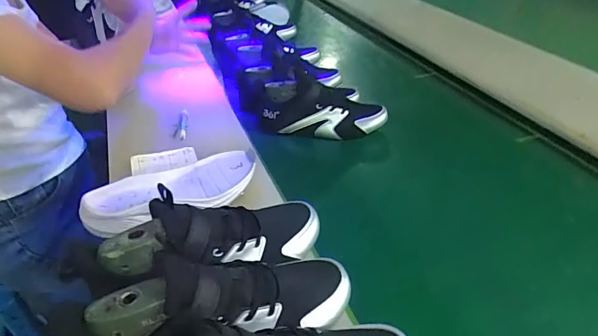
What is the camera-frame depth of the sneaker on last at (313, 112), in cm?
84.1
